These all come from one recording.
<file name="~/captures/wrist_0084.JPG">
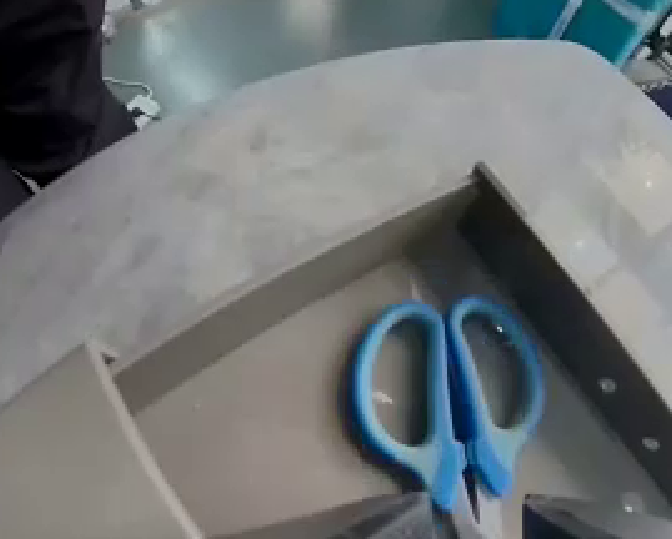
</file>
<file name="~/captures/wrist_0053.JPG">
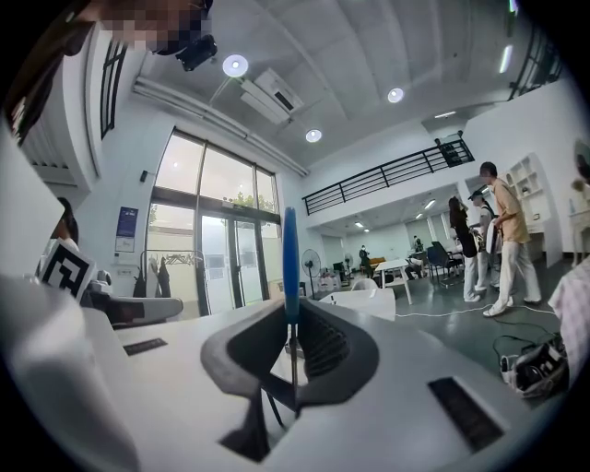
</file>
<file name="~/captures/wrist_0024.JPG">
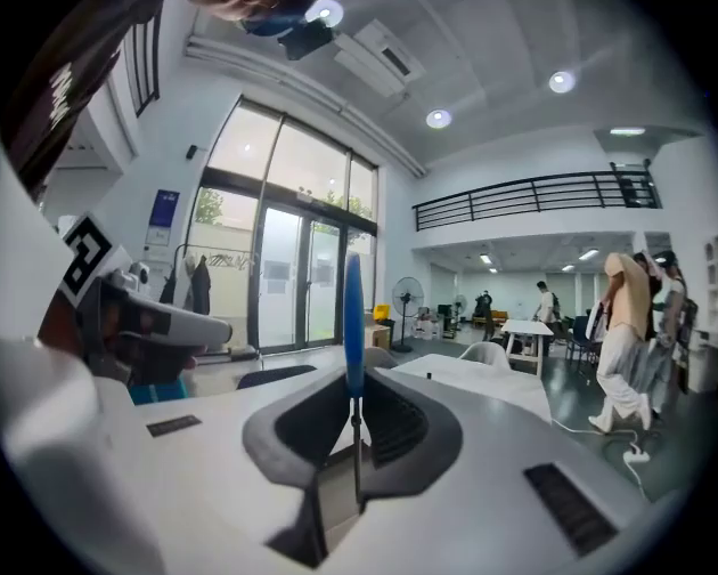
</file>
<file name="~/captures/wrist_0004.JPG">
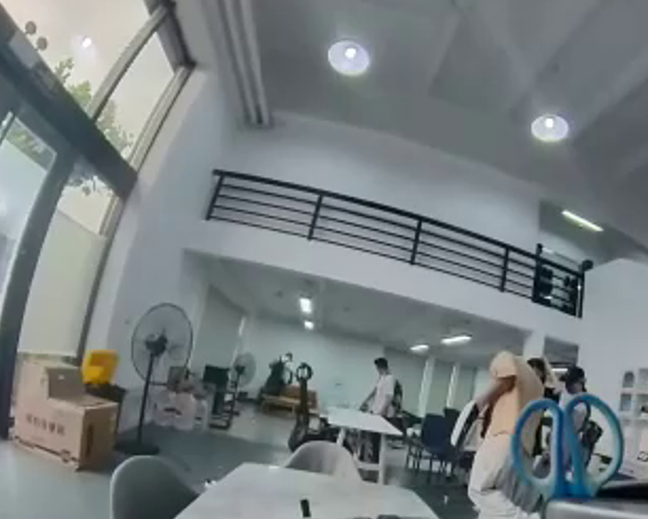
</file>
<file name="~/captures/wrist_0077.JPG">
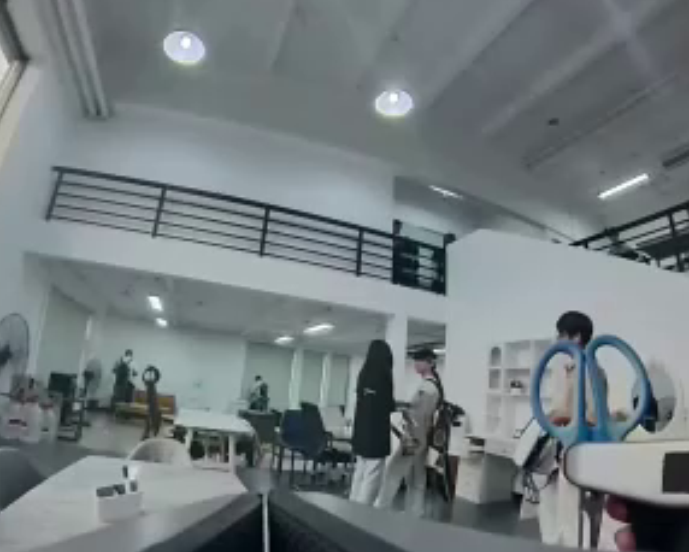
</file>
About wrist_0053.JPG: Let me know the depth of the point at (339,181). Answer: roughly 430.6 cm
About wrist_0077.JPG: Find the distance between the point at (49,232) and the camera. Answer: roughly 334.6 cm
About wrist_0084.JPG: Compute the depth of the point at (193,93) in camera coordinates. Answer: roughly 108.5 cm
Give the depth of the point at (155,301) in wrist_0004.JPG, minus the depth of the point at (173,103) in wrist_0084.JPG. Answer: 246.0 cm
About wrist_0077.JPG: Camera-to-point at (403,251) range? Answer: roughly 540.3 cm
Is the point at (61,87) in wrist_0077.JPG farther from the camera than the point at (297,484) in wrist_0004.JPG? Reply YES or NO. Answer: YES
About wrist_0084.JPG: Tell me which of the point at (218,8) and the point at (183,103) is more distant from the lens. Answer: the point at (218,8)
